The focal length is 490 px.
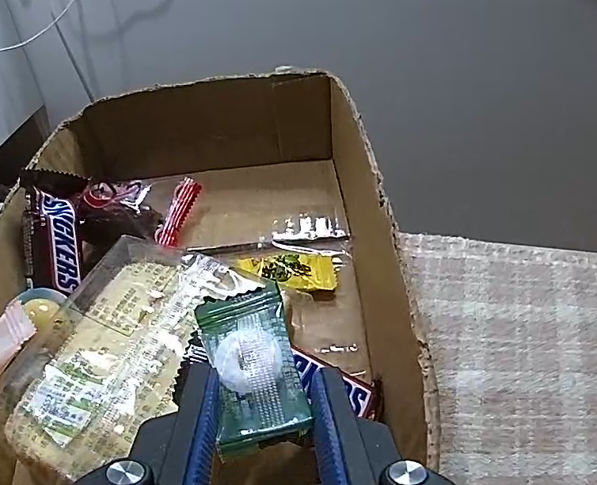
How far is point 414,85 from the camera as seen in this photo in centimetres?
58.3

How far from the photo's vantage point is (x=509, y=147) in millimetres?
605

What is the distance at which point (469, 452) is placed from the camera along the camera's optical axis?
0.17 meters

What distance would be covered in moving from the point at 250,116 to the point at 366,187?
0.359 ft

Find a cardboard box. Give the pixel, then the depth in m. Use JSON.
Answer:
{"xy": [377, 204], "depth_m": 0.190}

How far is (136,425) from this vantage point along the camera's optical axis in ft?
0.47

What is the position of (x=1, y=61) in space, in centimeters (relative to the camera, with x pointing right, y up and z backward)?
(-45.8, 28.9, -62.2)

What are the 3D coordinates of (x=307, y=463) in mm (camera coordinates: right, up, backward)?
(4, -78, -162)

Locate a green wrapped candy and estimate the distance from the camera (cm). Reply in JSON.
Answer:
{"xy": [253, 367], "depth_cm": 12.6}

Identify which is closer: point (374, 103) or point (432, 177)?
point (374, 103)

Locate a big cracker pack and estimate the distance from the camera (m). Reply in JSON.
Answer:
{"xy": [107, 343], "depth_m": 0.168}

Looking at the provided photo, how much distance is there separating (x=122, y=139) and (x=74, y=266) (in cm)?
10.6

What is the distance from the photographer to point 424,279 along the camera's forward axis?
0.758 ft

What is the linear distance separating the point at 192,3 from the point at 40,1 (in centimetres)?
25.5

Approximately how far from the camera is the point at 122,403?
151 millimetres

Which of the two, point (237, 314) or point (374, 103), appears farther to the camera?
point (374, 103)

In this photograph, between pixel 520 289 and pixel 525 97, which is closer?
pixel 520 289

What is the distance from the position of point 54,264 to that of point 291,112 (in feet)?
0.52

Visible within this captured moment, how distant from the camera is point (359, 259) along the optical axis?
22.7 centimetres

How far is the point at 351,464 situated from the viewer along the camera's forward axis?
0.08 metres
